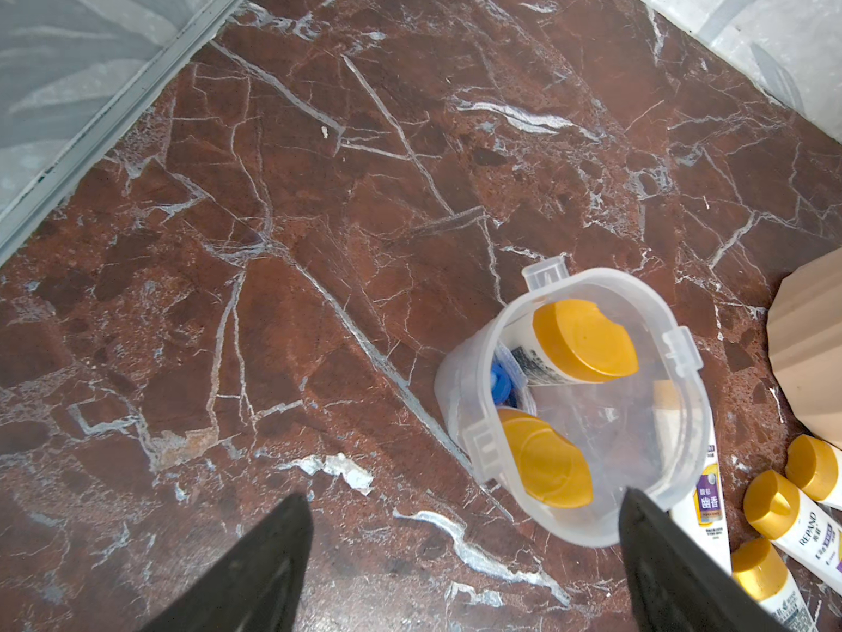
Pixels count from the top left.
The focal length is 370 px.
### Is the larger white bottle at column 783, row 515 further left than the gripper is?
no

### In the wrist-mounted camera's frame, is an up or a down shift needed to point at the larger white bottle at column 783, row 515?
To point right at the larger white bottle at column 783, row 515, the image-frame shift for the gripper is down.

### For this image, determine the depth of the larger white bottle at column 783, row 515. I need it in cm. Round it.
The estimated depth of the larger white bottle at column 783, row 515 from the camera is 26 cm.

